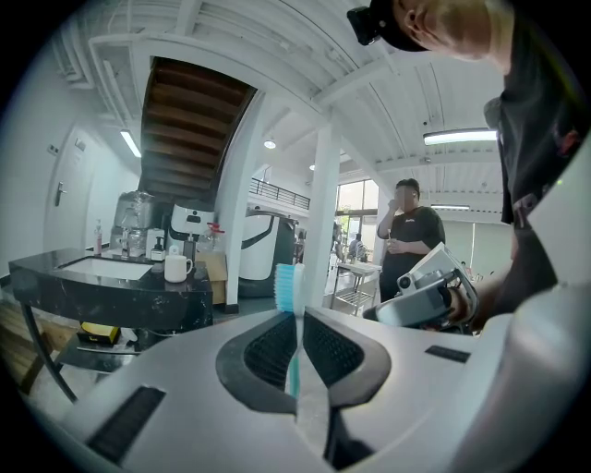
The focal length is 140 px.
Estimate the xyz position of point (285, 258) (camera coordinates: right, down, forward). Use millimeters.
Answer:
(-149, 279, 1780)

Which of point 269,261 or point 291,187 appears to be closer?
point 269,261

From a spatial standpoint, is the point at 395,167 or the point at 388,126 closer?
the point at 388,126

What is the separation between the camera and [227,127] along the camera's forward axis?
1515mm

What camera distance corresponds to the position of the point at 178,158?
1.64 metres

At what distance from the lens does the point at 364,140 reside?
1.99 metres

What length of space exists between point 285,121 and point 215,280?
545.5 centimetres

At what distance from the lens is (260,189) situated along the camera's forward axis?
6.25 m

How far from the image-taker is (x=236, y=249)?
1.16m

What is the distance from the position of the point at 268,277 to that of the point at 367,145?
8.916ft

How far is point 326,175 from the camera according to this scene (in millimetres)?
1521

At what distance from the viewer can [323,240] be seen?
1.54 metres

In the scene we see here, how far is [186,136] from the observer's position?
4.455 feet

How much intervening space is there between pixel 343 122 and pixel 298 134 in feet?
12.94

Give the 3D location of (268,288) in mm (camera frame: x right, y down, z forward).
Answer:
(-357, 640, 1630)

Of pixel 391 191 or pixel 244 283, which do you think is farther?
pixel 391 191

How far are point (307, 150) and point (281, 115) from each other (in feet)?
6.60
